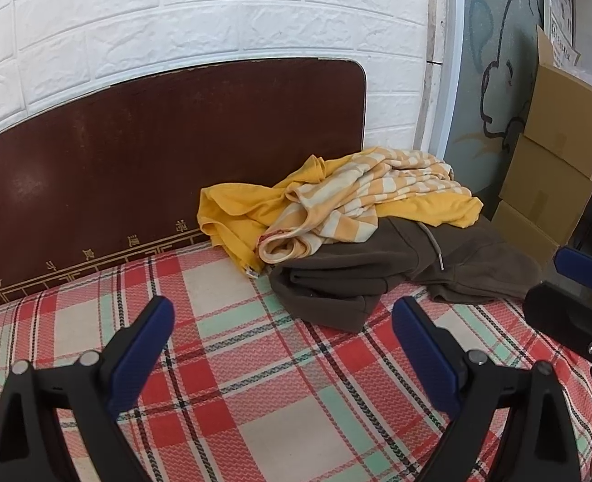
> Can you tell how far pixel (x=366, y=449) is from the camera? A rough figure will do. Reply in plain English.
Maybe 8 in.
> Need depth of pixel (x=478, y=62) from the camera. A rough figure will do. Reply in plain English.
That's 20 in.
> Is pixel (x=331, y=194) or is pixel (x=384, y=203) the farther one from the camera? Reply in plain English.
The farther one is pixel (x=384, y=203).
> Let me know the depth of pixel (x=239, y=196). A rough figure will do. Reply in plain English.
Somewhere near 14 in.
